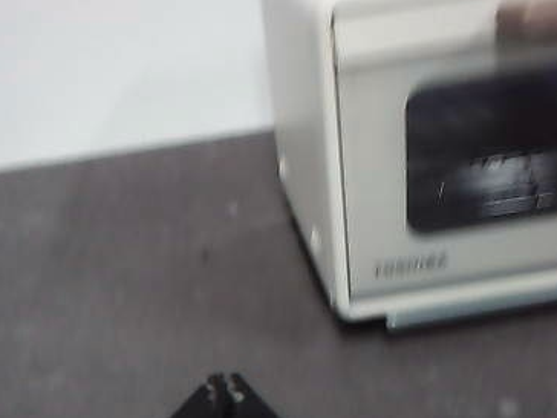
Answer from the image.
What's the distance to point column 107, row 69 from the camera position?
73.4 cm.

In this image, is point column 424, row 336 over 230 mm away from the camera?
Yes.

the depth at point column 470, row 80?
34.8 cm.

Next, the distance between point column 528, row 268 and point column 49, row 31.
52.7 cm.

